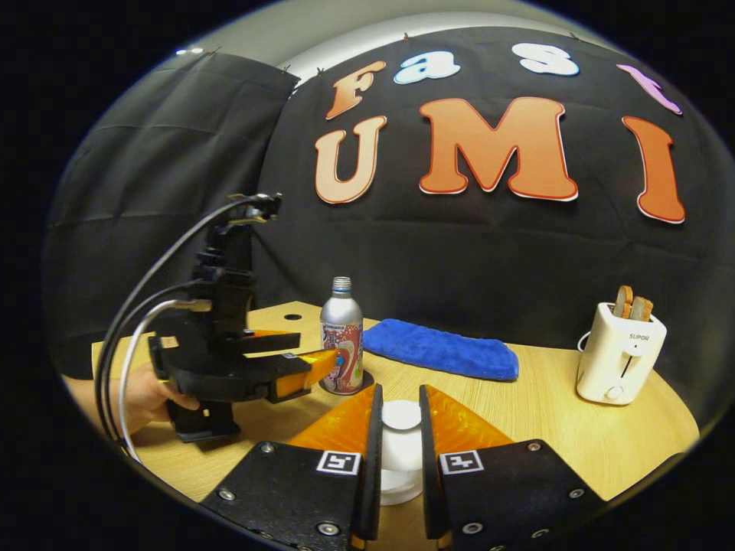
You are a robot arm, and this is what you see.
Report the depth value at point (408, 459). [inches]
3.1 in

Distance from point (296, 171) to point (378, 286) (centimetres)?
59.6 cm

